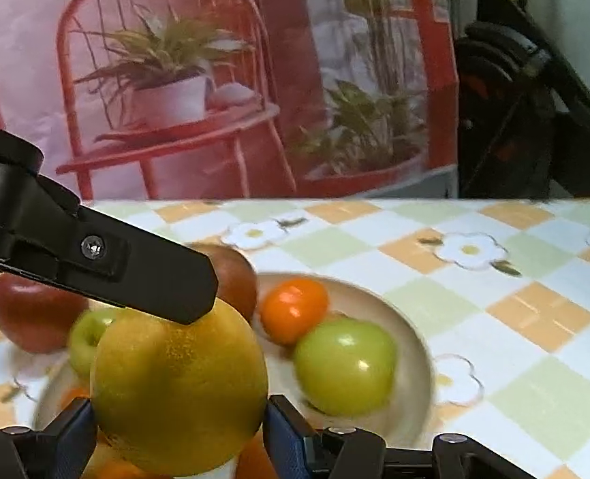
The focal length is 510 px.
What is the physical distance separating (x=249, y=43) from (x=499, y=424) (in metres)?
0.897

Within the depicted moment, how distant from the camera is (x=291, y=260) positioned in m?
0.383

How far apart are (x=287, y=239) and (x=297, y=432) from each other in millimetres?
312

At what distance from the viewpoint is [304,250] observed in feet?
1.297

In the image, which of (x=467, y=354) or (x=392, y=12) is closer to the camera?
(x=467, y=354)

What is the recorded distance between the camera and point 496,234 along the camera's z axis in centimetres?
38.3

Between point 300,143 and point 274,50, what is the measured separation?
21.2cm

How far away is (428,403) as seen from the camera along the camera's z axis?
0.665 ft

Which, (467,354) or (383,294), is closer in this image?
(467,354)

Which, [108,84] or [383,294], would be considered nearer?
[383,294]

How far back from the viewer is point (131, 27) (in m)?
0.842

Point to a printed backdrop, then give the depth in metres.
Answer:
(169,15), 0.866 metres

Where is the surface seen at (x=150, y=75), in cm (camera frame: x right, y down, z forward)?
(-25.7, -31.1, 89.1)

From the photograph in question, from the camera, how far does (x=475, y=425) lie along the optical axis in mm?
220

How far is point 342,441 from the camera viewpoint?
3.78 inches

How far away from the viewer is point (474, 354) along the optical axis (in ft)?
0.868

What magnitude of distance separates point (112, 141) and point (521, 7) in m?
0.997

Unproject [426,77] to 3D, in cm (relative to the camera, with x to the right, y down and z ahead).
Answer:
(33.2, -39.3, 117.2)
